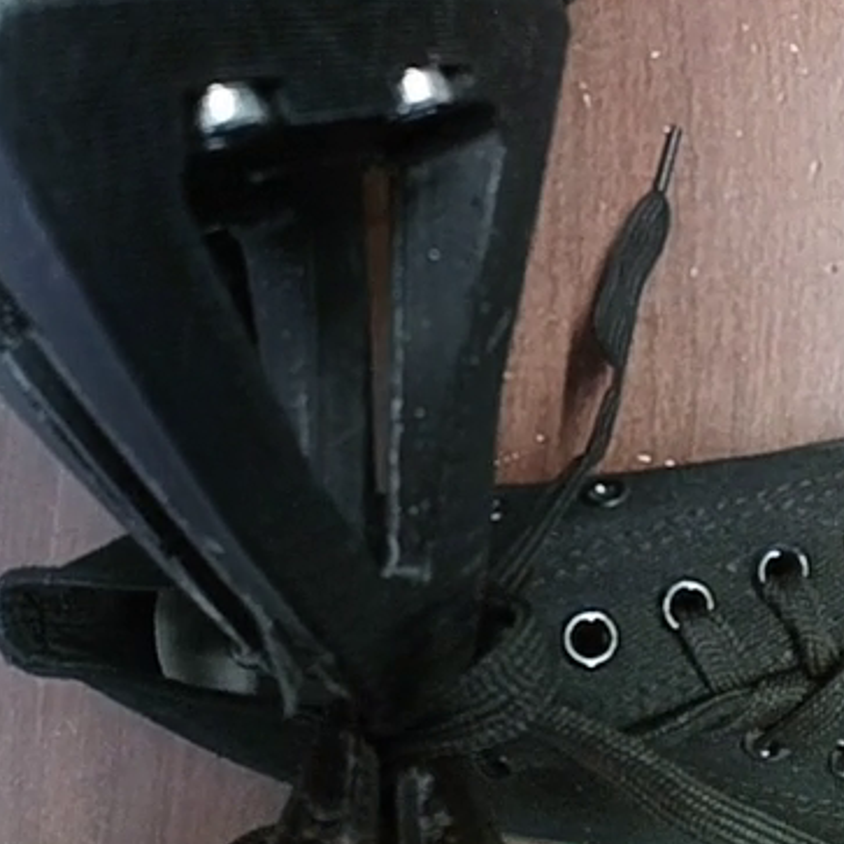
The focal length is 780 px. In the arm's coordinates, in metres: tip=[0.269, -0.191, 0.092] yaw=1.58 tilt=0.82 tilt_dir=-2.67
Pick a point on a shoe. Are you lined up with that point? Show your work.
Shoe: at (826, 649)
Spot straight below the gripper: (544, 653)
Error right in the image ≈ 0.058 m
Error up in the image ≈ 0.005 m
Image right, in the arm's axes = (cos(yaw), sin(yaw)) = (cos(1.58), sin(1.58)) = (-0.009, 1.000)
Image up, in the arm's axes = (-sin(yaw), cos(yaw)) = (-1.000, -0.009)
Move = error right × image right + error up × image up = 0.058 × (-0.009, 1.000) + 0.005 × (-1.000, -0.009) = (-0.006, 0.058) m
Target = tip + move = (0.269, -0.191) + (-0.006, 0.058) = (0.263, -0.133) m
Length of the move = √((-0.006)² + 0.058²) = 0.058 m
Lined up (within 0.02 m)? 0.058 ≥ 0.02, so no
